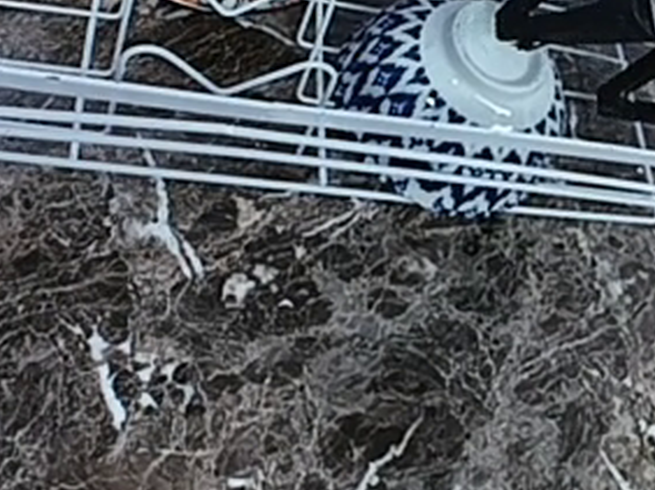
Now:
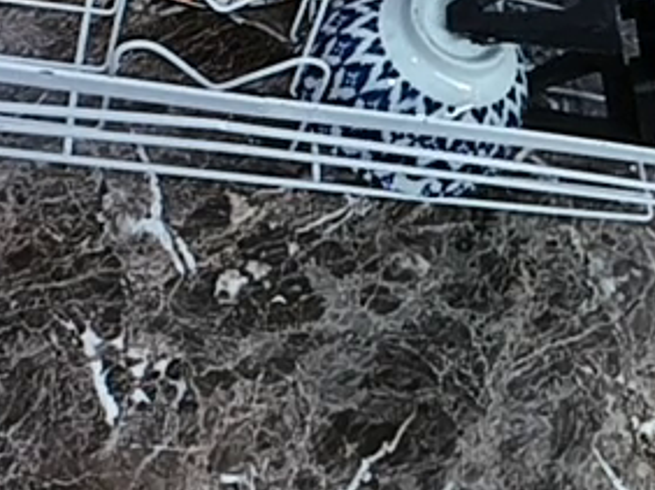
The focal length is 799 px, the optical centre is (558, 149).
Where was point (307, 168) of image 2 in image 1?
[314, 172]
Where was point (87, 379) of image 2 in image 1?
[94, 384]
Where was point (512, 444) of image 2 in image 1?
[519, 447]
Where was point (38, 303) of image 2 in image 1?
[45, 307]
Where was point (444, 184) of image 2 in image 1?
[454, 189]
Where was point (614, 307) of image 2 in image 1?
[621, 310]
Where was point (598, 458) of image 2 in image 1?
[605, 461]
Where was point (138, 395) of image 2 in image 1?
[145, 400]
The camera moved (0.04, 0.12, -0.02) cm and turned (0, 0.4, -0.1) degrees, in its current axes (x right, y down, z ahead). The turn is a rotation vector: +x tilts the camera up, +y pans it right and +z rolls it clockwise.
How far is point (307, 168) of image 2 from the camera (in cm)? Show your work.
Match in image 1: (314, 172)
Lens distortion: too large to triangulate
Depth ≈ 36.3 cm
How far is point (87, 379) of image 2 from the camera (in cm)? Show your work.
Match in image 1: (94, 384)
Lens distortion: too large to triangulate
Depth ≈ 26.6 cm
